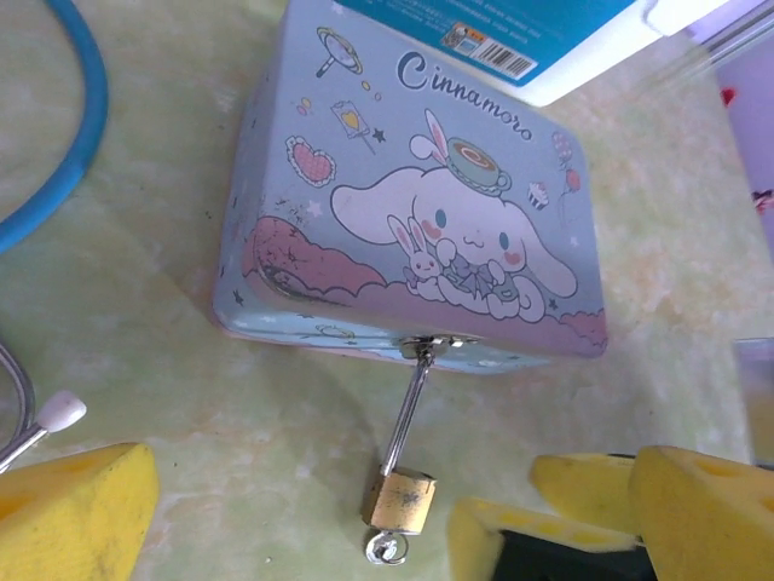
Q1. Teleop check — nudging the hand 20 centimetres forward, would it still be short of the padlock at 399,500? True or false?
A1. false

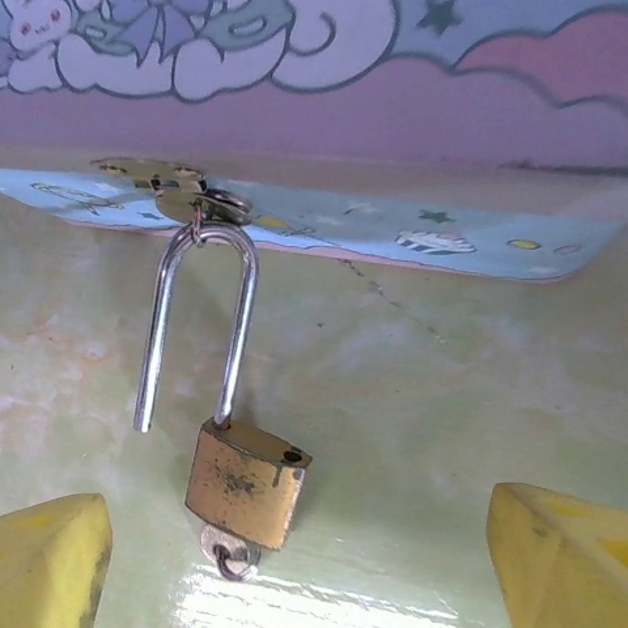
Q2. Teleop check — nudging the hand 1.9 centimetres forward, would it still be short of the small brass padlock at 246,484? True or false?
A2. true

